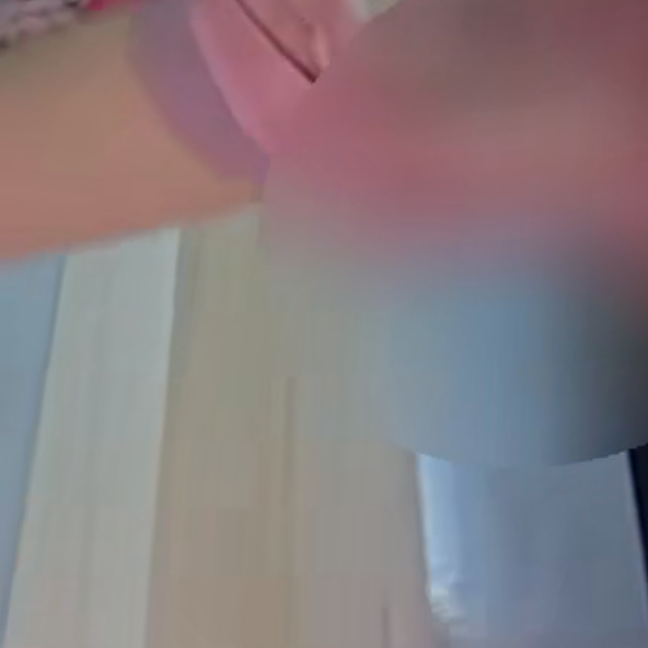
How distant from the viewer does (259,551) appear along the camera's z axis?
0.567 metres

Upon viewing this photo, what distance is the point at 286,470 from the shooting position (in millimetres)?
572

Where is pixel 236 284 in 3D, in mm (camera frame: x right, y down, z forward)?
(-39, -18, 551)

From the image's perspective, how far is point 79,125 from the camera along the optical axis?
1.235 feet

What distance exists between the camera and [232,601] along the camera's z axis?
0.562 meters

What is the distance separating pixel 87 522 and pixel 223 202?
0.660 ft

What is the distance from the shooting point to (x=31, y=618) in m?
0.532

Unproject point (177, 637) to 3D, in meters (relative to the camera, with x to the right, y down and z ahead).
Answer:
(-0.065, 0.136, 0.553)

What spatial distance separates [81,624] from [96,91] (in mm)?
263

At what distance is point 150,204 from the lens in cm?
39.9

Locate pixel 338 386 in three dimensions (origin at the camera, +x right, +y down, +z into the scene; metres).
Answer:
(0.006, 0.028, 0.574)

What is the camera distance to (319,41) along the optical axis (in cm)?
34.3

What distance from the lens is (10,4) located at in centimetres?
70.8

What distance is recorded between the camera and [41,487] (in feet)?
1.763

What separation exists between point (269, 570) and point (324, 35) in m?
0.296
